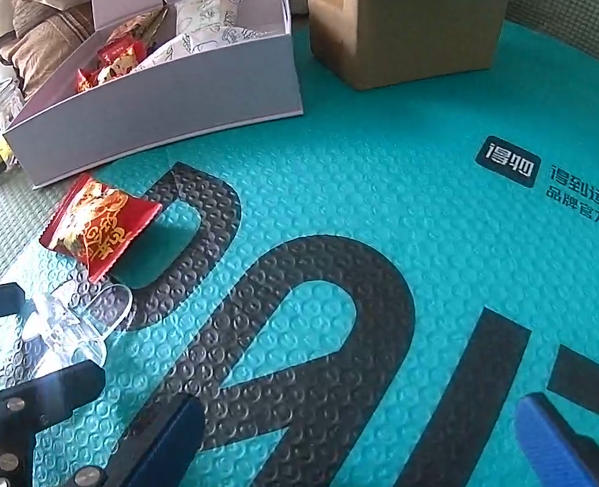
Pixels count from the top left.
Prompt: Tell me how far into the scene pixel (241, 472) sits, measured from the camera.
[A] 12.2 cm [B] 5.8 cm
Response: [A] 12.2 cm

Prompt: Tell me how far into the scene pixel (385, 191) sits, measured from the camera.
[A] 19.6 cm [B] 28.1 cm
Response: [A] 19.6 cm

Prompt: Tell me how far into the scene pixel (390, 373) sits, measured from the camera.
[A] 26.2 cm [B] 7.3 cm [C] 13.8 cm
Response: [C] 13.8 cm

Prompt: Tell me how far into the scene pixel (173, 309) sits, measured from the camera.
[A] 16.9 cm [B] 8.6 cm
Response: [A] 16.9 cm

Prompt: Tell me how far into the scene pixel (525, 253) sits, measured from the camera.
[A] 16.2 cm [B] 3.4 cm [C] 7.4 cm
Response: [A] 16.2 cm

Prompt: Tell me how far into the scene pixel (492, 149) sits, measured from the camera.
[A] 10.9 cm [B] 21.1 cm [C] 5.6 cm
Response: [B] 21.1 cm

